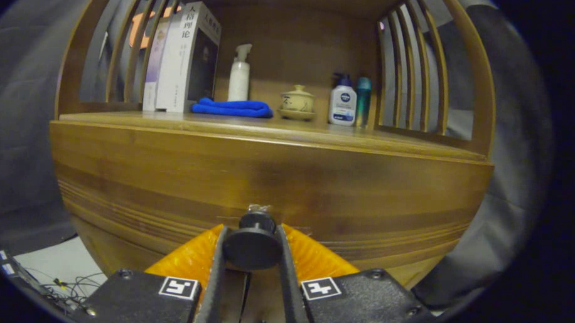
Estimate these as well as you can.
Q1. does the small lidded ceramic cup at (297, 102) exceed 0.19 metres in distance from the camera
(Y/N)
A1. Y

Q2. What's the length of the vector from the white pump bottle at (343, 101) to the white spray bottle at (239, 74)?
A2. 0.246 metres

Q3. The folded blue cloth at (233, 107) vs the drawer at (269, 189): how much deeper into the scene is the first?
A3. 0.195 metres

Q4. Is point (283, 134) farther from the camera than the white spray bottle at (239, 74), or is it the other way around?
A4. The white spray bottle at (239, 74)

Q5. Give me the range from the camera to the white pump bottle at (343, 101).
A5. 0.438 metres

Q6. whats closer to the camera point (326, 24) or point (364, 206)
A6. Point (364, 206)

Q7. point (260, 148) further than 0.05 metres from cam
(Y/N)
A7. Y

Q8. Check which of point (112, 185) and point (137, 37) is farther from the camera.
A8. Point (137, 37)

